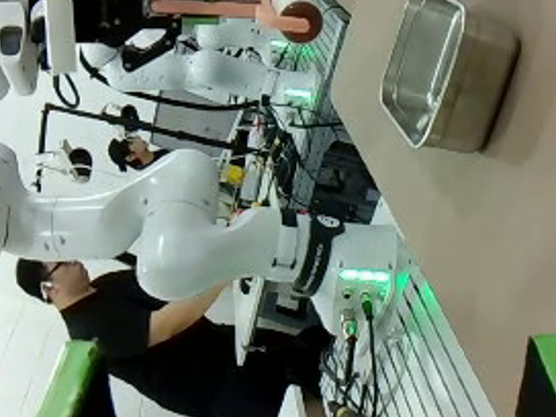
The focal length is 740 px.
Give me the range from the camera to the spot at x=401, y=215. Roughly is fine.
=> approx. 30 in
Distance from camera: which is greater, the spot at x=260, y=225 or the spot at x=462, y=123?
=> the spot at x=260, y=225
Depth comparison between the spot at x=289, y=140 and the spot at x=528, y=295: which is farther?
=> the spot at x=289, y=140
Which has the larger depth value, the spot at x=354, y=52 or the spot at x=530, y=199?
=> the spot at x=354, y=52
